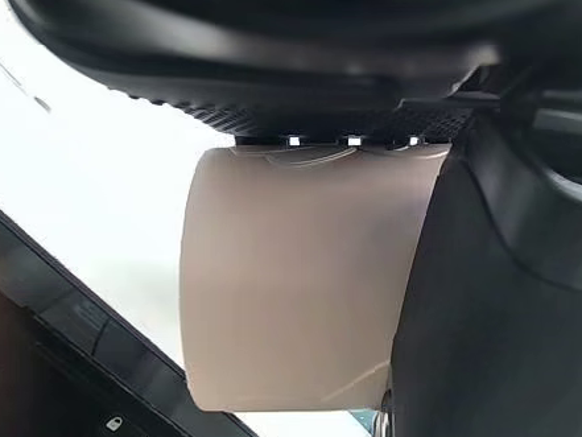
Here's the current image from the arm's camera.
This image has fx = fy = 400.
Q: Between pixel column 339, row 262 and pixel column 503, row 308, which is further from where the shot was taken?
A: Pixel column 339, row 262
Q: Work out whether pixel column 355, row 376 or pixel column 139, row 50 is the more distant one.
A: Pixel column 355, row 376
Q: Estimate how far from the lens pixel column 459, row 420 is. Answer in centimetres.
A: 7.0 centimeters
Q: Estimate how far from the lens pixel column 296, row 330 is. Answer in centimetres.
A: 8.8 centimeters
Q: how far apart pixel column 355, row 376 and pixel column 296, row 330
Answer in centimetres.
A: 1.7 centimeters
